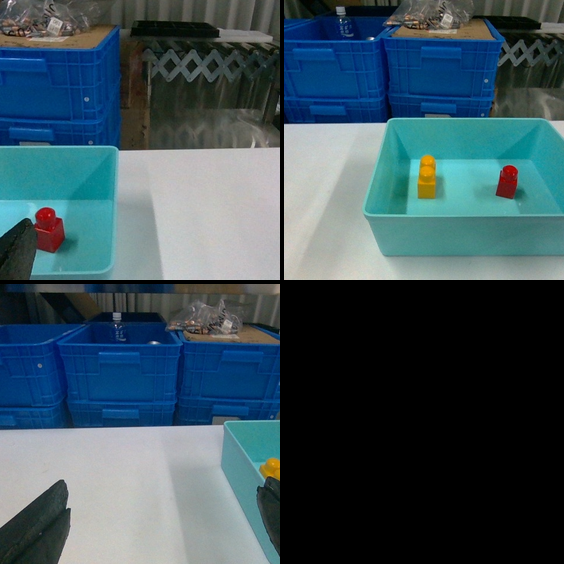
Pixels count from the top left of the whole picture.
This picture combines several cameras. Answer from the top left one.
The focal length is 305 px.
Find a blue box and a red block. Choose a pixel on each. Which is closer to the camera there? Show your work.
Blue box: at (104, 192), depth ≈ 49.8 cm
Red block: at (47, 229), depth ≈ 39.2 cm
Comparison: 39.2 < 49.8
Closer: red block
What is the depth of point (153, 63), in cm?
150.1
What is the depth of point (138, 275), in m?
0.387
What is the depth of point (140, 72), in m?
1.253
